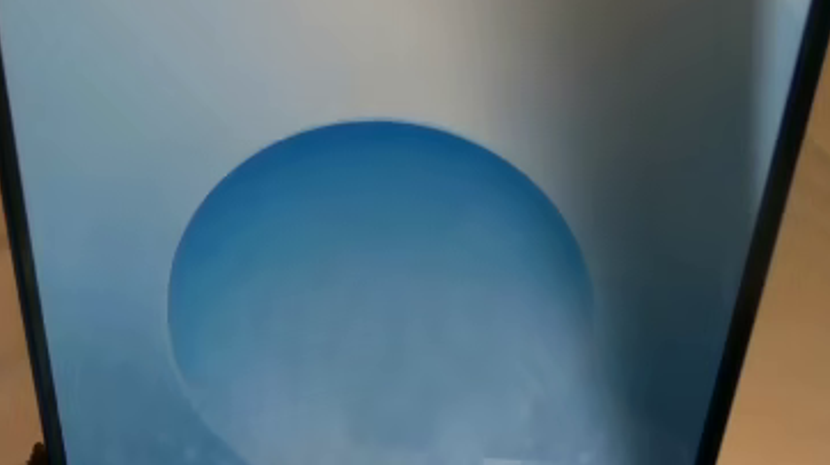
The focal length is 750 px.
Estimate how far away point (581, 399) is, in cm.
8.2
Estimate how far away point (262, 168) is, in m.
0.07
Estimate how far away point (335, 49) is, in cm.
7.0
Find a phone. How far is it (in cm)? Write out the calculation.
Location: (402, 79)
Edge pixels: (17, 258), (766, 258)
Size in pixels = 766 - 17 = 749 px
Physical size ≈ 7.7 cm
Distance from the camera = focal length * physical size / size in pixels = 750 * 7.7 / 749 = 7.7 cm
